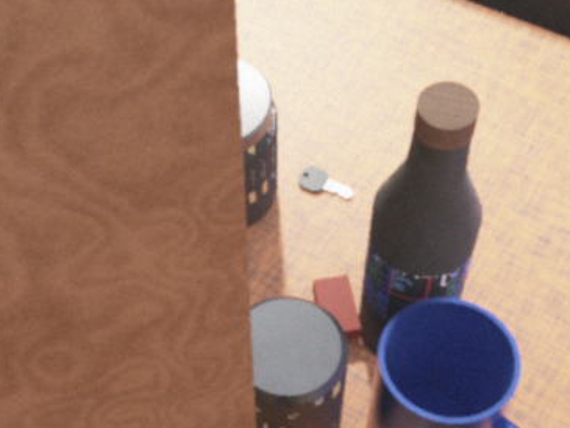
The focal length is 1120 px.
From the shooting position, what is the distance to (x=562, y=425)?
71.6 cm

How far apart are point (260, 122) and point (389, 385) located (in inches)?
7.71

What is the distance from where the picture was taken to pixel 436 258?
623mm

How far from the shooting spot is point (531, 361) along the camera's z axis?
0.740 meters

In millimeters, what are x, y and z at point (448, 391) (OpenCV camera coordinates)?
(102, 112, 723)

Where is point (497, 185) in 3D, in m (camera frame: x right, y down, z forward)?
(0.148, -0.020, 0.814)

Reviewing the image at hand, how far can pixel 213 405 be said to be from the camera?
1.387ft

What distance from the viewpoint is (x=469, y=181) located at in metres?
0.608

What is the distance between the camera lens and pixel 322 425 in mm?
633

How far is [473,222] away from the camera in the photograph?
24.49 inches

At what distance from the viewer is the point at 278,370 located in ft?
1.969

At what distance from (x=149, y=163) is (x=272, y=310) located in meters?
0.342

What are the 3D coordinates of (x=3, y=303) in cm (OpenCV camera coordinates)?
(-8.0, 2.6, 31.4)

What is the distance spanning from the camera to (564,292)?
76.7cm
